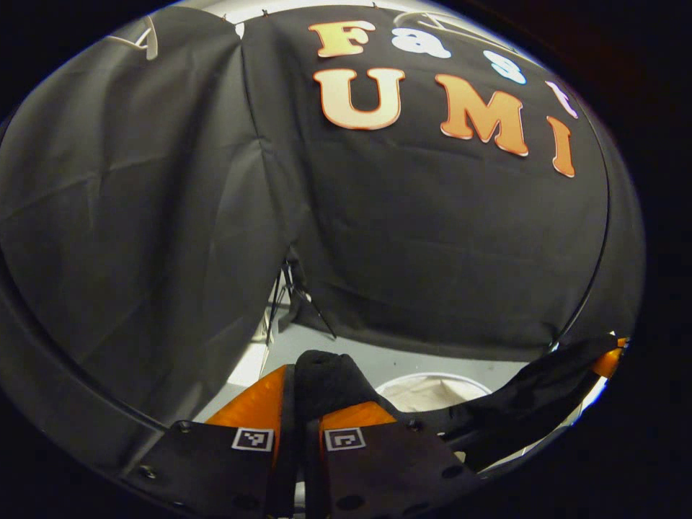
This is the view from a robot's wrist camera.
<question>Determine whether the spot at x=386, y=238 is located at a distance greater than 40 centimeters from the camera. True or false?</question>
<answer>True</answer>
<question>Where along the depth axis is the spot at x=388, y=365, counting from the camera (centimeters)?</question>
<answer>92</answer>
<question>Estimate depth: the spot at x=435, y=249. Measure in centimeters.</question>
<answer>84</answer>
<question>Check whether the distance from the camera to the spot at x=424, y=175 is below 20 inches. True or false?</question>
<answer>False</answer>
